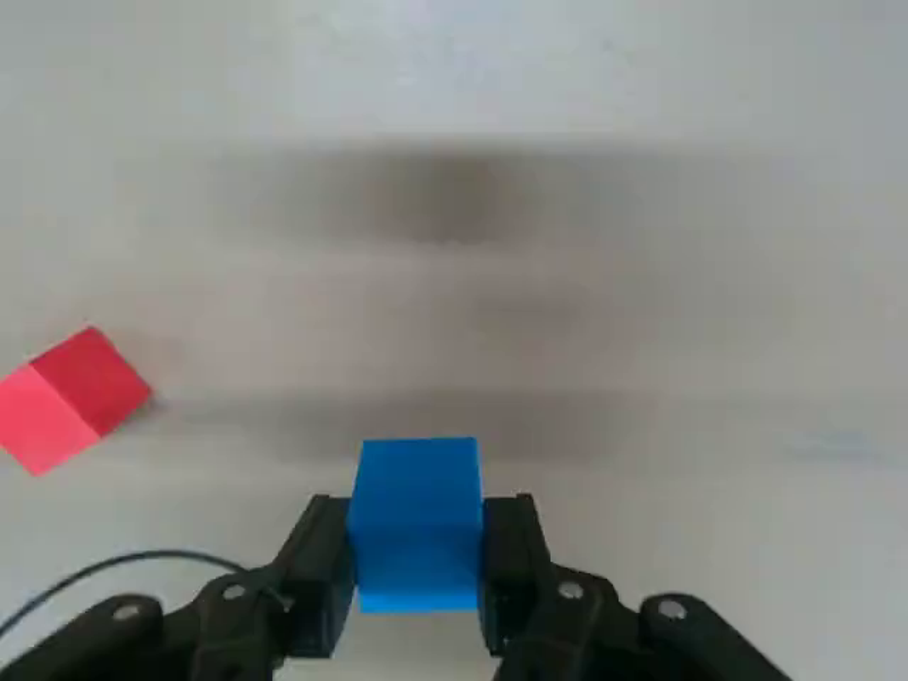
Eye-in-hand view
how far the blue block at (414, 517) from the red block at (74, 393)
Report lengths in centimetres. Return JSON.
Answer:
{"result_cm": 14.7}
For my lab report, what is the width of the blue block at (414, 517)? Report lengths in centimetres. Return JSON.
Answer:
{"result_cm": 3.0}
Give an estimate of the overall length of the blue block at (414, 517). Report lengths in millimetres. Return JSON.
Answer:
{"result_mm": 42}
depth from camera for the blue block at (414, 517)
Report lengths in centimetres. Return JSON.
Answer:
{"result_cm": 12.3}
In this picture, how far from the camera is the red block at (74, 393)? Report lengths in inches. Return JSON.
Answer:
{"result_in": 7.6}
